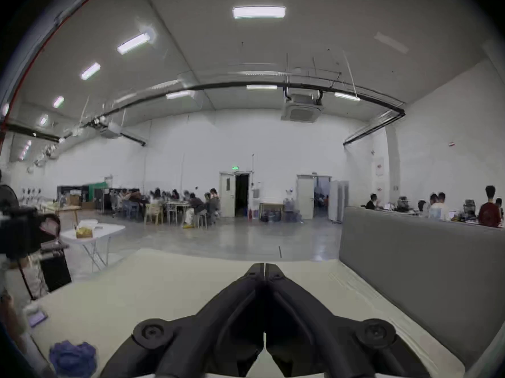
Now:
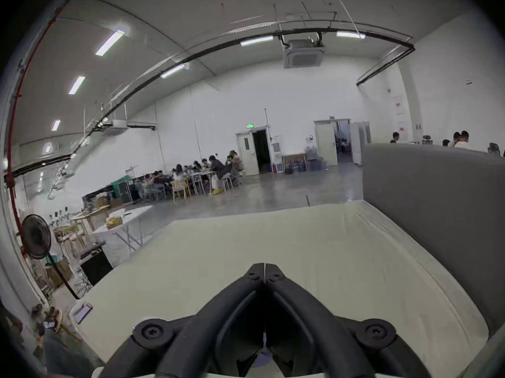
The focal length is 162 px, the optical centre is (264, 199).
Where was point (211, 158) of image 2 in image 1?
[190, 193]
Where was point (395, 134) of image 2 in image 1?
[373, 195]
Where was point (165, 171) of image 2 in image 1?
[143, 191]
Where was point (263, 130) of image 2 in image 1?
[247, 174]
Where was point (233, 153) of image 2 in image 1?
[213, 191]
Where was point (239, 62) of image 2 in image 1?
[239, 103]
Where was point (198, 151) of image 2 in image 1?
[180, 180]
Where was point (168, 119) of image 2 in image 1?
[160, 140]
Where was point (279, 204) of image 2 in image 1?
[250, 250]
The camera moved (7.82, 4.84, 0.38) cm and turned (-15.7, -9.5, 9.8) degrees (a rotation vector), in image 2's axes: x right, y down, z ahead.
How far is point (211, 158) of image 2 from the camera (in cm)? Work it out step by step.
In image 1: (190, 193)
Lens distortion: small
With the camera's turn undone = (190, 193) rotated by (15.7, 9.5, -9.8) degrees = (215, 159)
Disparity in x = 215 - 211 = 4 px, too small to triangulate
Depth by eye: about 505.2 cm
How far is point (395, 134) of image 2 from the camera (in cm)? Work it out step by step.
In image 1: (373, 195)
Lens distortion: too large to triangulate
Depth by eye: about 342.8 cm
